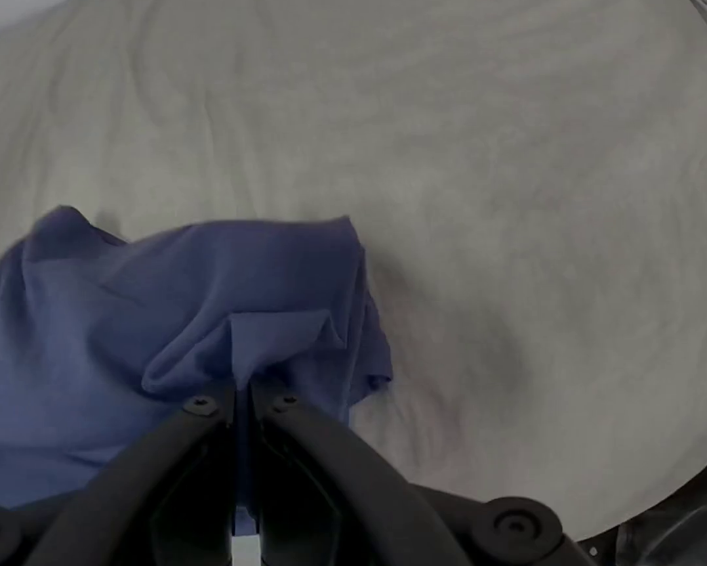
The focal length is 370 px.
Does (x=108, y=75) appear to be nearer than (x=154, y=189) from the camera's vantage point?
No

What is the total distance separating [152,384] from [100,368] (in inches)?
0.83

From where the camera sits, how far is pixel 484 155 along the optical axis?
0.655ft

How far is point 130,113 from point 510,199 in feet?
0.932

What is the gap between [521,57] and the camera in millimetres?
236

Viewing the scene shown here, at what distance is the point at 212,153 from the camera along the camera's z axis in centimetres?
21.3

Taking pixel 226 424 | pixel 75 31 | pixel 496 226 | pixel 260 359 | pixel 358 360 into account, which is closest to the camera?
pixel 226 424

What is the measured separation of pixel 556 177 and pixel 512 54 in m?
0.121

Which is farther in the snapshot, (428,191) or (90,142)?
(90,142)

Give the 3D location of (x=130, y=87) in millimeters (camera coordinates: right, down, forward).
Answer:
(-197, -177, 262)

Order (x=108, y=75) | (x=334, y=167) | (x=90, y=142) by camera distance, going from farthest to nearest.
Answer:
1. (x=108, y=75)
2. (x=90, y=142)
3. (x=334, y=167)

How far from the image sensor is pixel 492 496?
0.132 metres

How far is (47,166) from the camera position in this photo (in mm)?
226

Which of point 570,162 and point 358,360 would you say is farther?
point 570,162

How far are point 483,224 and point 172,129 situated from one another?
214 millimetres

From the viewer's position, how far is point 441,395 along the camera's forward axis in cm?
15.1

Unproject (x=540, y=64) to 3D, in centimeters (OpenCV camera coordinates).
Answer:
(15.2, -15.0, 23.2)

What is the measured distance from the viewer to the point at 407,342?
6.34 inches

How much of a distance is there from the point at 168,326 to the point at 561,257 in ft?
0.583

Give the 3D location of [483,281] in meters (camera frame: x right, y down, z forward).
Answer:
(0.060, 0.001, 0.170)

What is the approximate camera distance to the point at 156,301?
12.5 centimetres

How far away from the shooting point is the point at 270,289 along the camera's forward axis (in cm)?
13.0

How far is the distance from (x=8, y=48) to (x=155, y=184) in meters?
0.786
